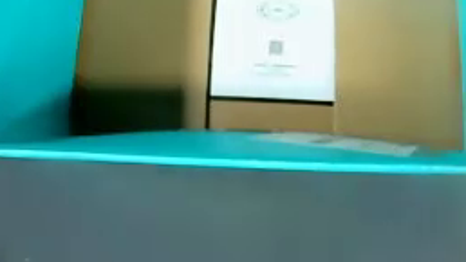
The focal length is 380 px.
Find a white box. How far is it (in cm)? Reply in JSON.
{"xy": [273, 46], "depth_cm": 34.6}
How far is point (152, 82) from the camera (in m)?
0.34
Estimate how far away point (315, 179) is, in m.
0.35
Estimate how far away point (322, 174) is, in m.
0.35
